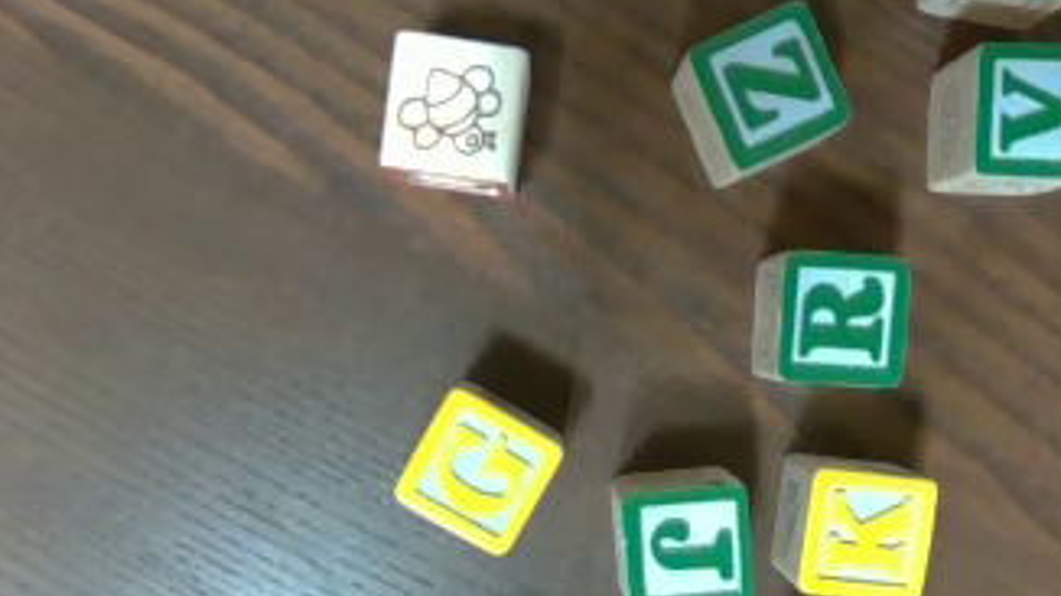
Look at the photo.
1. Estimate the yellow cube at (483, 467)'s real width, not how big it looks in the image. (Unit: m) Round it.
about 0.03m
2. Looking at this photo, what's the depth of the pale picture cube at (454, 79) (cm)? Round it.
about 24cm
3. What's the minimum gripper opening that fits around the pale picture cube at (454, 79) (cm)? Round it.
about 3cm
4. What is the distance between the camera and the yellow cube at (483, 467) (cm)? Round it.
about 25cm
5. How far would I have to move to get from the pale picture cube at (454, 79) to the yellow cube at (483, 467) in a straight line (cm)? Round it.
about 9cm
